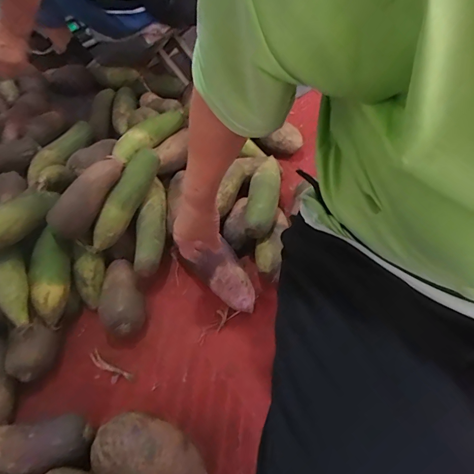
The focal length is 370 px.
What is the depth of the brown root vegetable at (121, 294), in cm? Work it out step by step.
Endpoints: (121, 259), (121, 337)
True size ≈ 13.8 cm
Size in the image = 337 - 259 = 78 px
Distance from the camera = focal length * true size / size in the image = 370 * 13.8 / 78 = 65.5 cm
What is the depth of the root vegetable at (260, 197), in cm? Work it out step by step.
Endpoints: (271, 156), (255, 239)
True size ≈ 16.2 cm
Size in the image = sqrt((271 - 255)^2 + (239 - 156)^2) = 85 px
Distance from the camera = focal length * true size / size in the image = 370 * 16.2 / 85 = 70.5 cm
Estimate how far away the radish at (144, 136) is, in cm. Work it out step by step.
Endpoints: (111, 155), (184, 113)
True size ≈ 16.7 cm
Size in the image = sqrt((184 - 111)^2 + (155 - 113)^2) = 84 px
Distance from the camera = focal length * true size / size in the image = 370 * 16.7 / 84 = 73.6 cm
